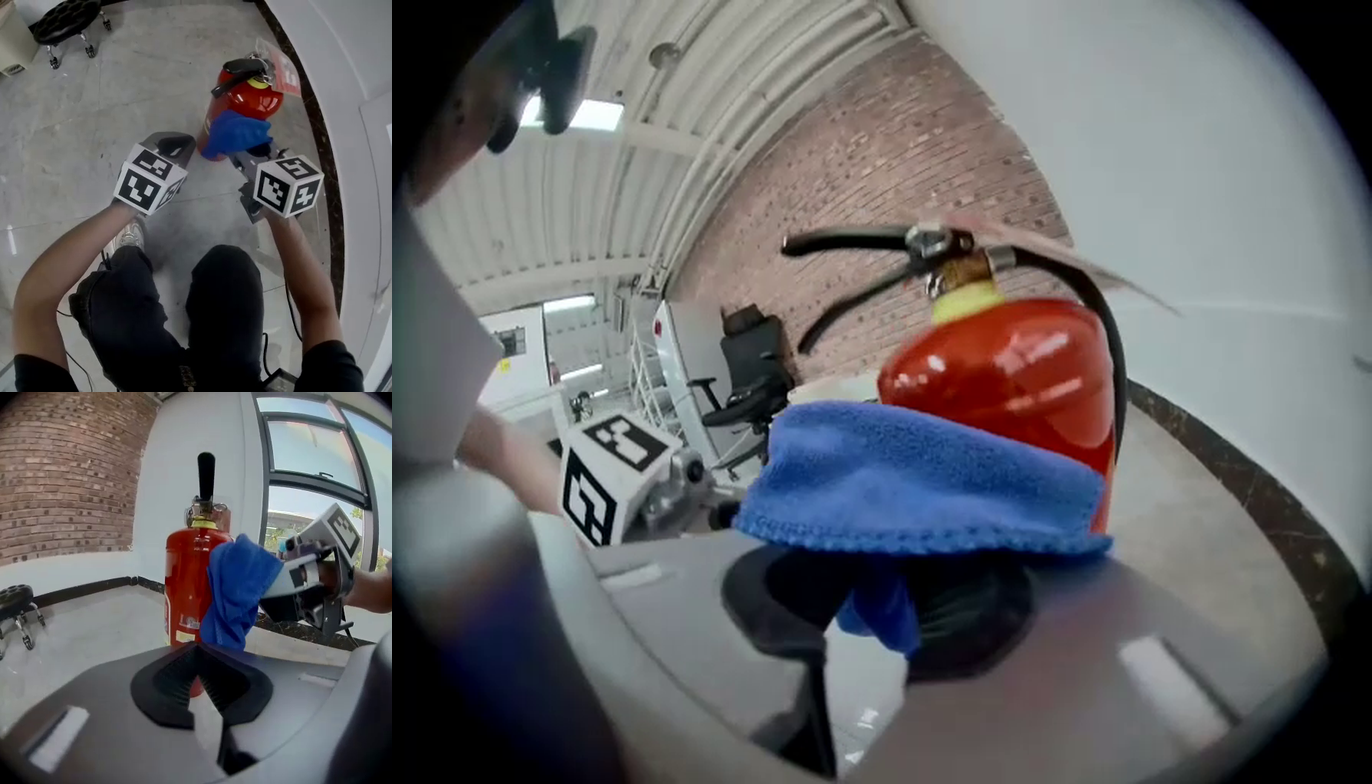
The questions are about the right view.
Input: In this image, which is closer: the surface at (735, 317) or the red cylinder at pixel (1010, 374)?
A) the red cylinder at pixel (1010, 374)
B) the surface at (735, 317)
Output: A)
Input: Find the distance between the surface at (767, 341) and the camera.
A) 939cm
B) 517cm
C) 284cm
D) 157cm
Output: D)
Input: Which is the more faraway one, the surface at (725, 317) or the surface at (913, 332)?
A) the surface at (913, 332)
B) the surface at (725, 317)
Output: B)
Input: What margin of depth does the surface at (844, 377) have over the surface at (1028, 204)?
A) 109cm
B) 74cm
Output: B)
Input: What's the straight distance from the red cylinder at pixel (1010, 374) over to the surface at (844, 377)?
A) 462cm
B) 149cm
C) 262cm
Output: B)
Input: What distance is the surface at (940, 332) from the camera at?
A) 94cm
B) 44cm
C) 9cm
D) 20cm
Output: C)
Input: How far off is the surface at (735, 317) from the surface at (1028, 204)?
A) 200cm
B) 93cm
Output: A)
